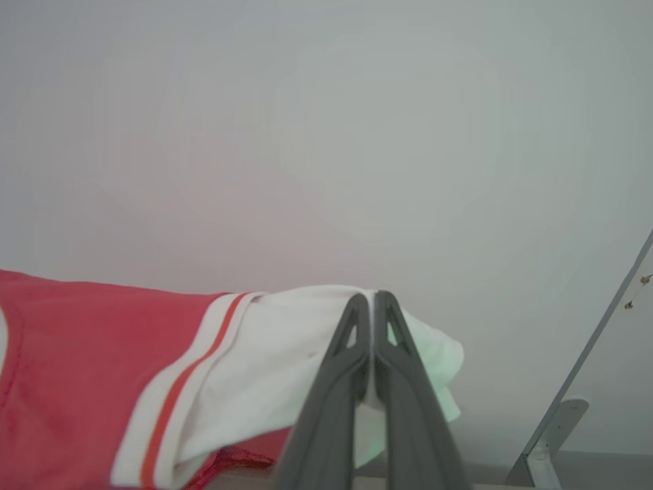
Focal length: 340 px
Estimate how far from the lens pixel (390, 269) is.
1) 28.7 centimeters
2) 16.0 centimeters
3) 8.9 centimeters
4) 51.7 centimeters
-> 1) 28.7 centimeters
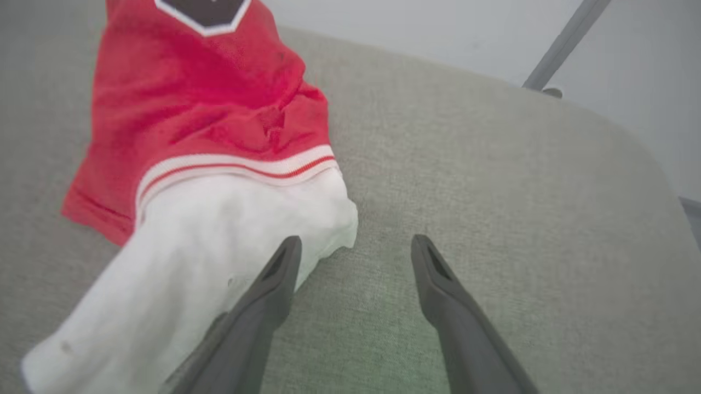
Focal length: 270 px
Estimate how far from the lens pixel (358, 151) is.
1) 20.5 centimeters
2) 10.4 centimeters
3) 79.2 centimeters
4) 40.3 centimeters
-> 1) 20.5 centimeters
